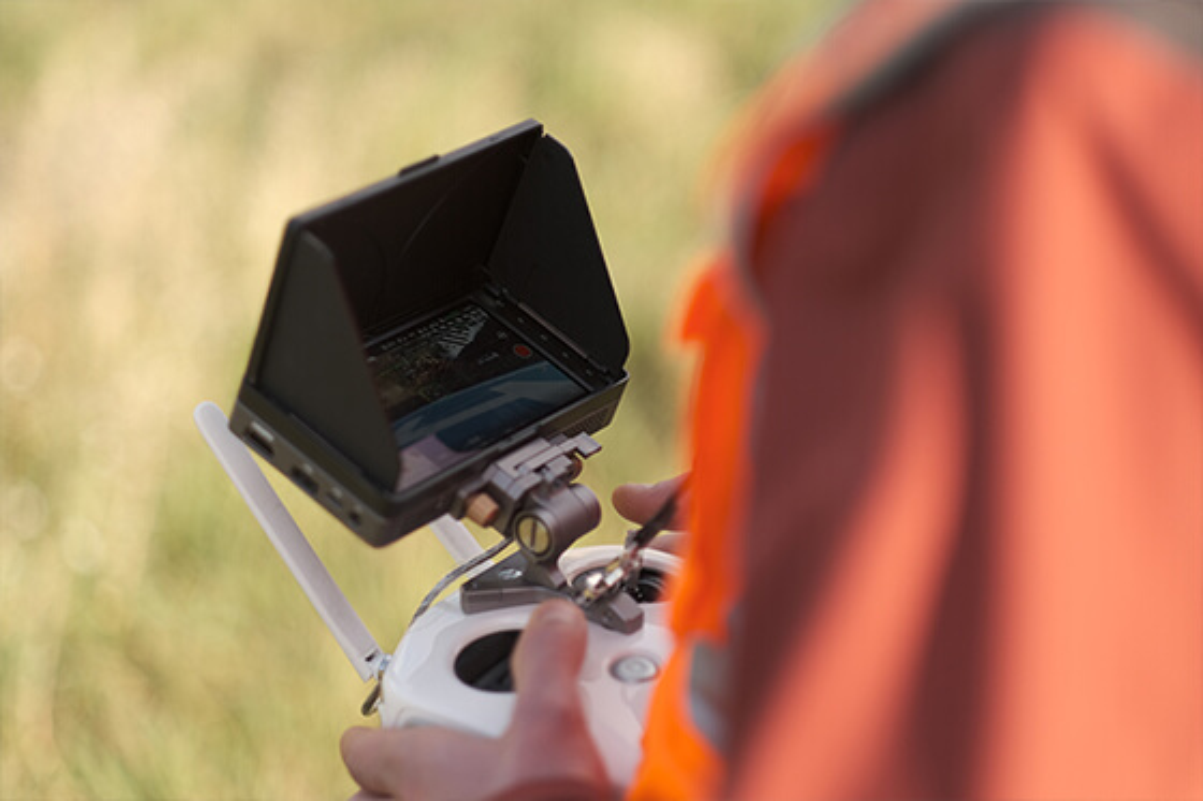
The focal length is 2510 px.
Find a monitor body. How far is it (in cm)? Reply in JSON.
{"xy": [432, 331], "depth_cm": 98.8}
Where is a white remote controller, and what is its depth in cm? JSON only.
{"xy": [469, 643], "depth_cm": 94.7}
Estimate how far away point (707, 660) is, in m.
0.785
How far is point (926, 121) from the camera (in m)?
0.638
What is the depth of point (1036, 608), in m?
0.656
